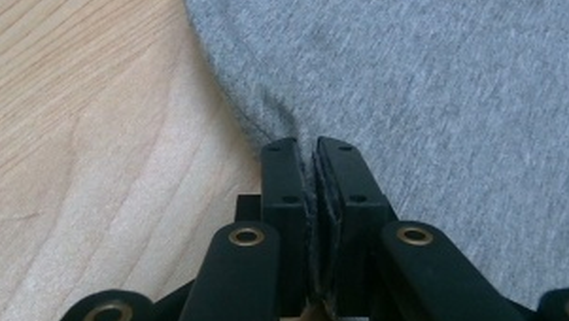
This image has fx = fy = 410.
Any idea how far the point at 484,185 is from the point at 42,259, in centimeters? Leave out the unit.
11
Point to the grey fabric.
464,76
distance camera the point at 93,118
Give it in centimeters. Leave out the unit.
12
